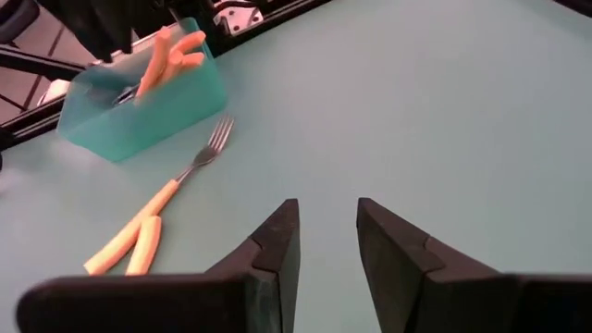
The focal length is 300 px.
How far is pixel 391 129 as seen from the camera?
0.894ft

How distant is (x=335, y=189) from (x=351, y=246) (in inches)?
2.05

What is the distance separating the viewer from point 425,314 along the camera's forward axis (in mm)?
60

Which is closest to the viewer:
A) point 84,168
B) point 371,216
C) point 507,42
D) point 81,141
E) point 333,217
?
point 371,216

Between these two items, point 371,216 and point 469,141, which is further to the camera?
point 469,141

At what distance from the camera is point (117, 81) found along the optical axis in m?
0.42

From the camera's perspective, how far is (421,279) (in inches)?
2.39

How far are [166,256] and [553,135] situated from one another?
0.33 m

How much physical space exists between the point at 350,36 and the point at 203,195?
258 millimetres

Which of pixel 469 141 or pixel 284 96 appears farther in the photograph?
pixel 284 96

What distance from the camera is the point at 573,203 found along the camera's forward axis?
194mm

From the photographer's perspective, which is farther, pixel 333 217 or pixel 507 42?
pixel 507 42

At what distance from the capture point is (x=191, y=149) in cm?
34.3

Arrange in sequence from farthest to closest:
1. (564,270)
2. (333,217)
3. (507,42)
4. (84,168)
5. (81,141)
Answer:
(84,168) > (81,141) > (507,42) > (333,217) > (564,270)

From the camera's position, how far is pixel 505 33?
296mm

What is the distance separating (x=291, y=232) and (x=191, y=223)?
22.9 cm

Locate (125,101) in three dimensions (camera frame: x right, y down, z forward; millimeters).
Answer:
(-184, -72, 326)

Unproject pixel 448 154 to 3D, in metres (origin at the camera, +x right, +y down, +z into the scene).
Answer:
(0.124, -0.011, 0.242)

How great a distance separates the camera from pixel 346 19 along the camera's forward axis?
15.51 inches

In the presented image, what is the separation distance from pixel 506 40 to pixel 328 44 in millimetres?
187

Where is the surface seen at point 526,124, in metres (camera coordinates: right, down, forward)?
(0.184, -0.034, 0.235)

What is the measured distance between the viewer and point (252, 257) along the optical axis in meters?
0.06

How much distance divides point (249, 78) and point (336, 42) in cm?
11.8
